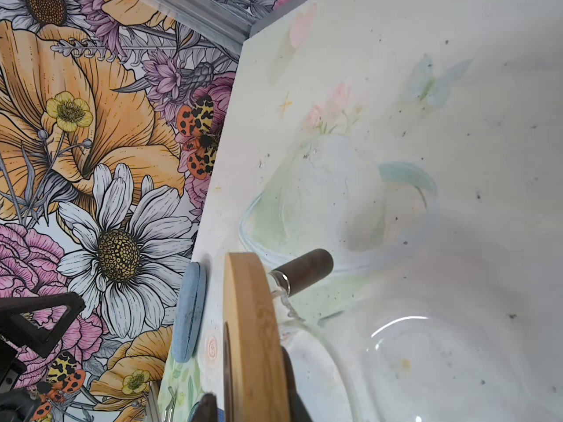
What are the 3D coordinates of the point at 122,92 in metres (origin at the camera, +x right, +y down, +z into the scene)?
(-0.286, -0.195, 0.517)

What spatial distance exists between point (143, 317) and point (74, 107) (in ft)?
1.32

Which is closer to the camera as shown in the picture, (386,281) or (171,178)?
(386,281)

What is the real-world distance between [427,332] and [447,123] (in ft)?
0.44

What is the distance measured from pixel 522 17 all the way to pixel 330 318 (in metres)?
0.23

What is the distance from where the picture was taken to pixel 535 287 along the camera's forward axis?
16.4cm

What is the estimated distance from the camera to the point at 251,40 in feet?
1.74

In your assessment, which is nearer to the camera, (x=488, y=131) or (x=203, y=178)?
(x=488, y=131)

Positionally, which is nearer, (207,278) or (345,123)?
(345,123)

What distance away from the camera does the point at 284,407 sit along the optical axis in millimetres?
74

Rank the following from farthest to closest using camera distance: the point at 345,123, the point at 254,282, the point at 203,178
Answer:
the point at 203,178 → the point at 345,123 → the point at 254,282

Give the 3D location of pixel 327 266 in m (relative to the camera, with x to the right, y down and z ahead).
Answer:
(0.032, 0.039, 0.221)

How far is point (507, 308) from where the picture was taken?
170 millimetres

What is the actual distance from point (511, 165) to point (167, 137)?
53.4 cm

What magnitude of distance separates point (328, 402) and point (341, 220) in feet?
0.48

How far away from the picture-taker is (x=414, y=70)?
25.3 centimetres

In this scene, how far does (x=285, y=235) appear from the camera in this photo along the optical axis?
0.34 metres

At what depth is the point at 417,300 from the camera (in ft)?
0.68

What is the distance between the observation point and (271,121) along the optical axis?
42.2 centimetres

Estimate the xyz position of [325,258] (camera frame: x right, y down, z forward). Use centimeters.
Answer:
(3.1, 3.4, 22.0)

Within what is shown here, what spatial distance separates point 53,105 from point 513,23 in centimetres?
57.7

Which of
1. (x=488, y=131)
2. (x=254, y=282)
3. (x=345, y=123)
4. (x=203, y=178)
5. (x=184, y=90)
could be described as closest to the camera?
(x=254, y=282)

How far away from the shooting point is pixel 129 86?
0.52m
